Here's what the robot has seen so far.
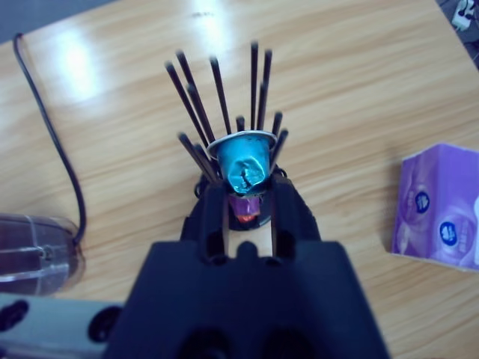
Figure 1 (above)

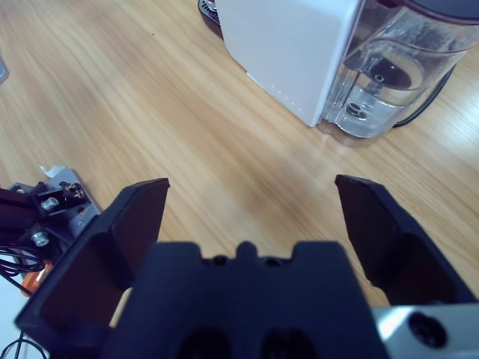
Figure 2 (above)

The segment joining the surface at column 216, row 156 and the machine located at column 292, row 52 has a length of 14.2 cm.
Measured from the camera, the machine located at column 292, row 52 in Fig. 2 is 20.5 cm away.
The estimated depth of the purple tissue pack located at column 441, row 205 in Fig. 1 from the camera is 21.5 cm.
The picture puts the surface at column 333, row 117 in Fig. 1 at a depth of 30.6 cm.
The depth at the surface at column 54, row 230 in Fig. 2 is 25.4 cm.
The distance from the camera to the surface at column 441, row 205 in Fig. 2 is 24.2 cm.
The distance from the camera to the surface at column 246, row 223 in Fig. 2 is 26.2 cm.
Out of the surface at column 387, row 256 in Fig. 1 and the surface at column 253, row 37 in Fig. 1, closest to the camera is the surface at column 387, row 256 in Fig. 1.
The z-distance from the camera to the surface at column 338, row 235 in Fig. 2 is 24.8 cm.
